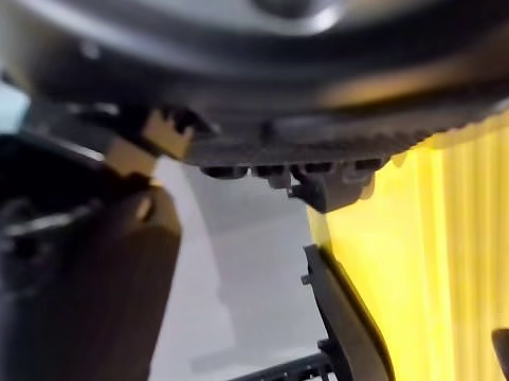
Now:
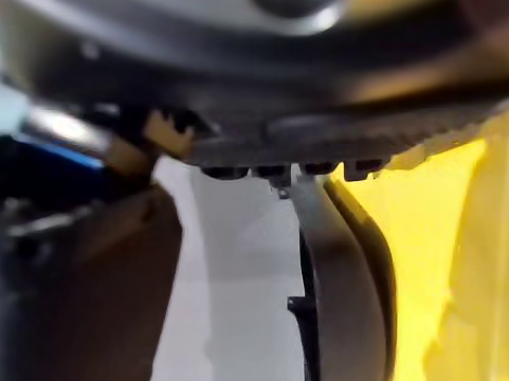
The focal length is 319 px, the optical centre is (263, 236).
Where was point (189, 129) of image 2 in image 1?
on the gripper
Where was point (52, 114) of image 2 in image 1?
moved
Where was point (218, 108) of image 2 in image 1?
on the gripper
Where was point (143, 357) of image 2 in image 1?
on the gripper
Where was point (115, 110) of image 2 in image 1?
on the gripper
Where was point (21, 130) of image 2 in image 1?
on the gripper
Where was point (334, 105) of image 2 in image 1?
on the gripper
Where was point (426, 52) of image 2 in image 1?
on the gripper
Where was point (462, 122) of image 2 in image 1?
on the gripper
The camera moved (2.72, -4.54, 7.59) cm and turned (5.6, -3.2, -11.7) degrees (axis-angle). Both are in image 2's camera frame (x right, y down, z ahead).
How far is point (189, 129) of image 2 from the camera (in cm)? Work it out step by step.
In image 1: it moves with the camera, so can't triangulate
Depth by eye ≈ 5.9 cm
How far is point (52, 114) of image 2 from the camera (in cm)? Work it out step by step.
In image 1: it moved, so can't triangulate
Depth by eye ≈ 4.8 cm
